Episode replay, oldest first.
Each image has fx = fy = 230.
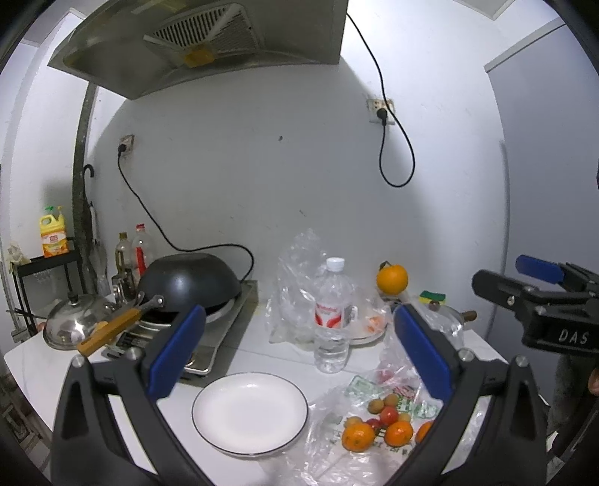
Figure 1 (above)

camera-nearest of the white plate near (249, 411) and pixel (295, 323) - the white plate near (249, 411)
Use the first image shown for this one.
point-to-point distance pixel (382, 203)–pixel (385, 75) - 47cm
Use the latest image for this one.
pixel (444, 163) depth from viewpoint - 64cm
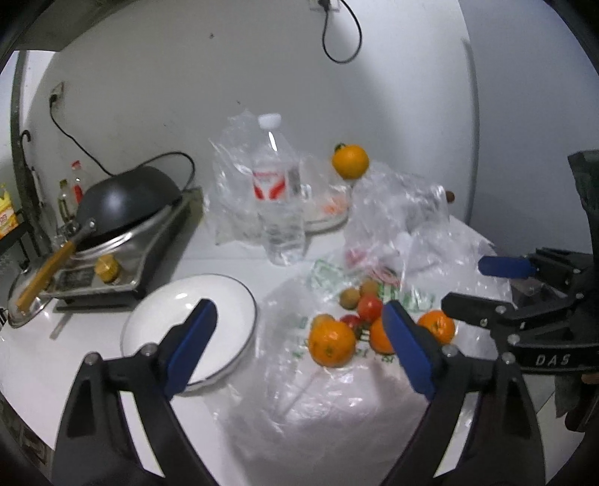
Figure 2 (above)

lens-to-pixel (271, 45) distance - 45cm
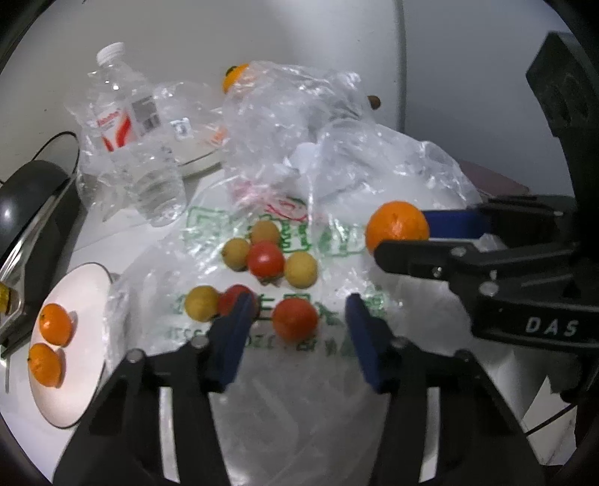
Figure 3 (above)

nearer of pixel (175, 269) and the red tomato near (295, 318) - the red tomato near (295, 318)
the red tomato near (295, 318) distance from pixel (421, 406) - 8cm
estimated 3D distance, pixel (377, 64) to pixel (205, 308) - 79cm
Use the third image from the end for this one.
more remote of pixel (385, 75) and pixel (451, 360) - pixel (385, 75)
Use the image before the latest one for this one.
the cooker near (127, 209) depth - 36cm
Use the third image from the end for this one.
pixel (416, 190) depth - 66cm
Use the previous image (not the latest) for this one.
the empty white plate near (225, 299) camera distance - 28cm
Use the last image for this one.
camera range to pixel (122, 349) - 10cm
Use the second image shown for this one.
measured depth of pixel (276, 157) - 29cm
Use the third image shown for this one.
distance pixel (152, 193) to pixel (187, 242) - 9cm
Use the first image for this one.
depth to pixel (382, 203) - 68cm
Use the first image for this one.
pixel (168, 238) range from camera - 74cm
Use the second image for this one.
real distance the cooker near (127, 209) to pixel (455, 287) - 56cm
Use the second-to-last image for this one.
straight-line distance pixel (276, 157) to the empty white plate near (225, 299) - 20cm
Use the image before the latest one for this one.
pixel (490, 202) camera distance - 45cm
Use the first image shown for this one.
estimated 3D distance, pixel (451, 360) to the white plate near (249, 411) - 34cm
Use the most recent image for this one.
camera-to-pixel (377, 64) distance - 53cm
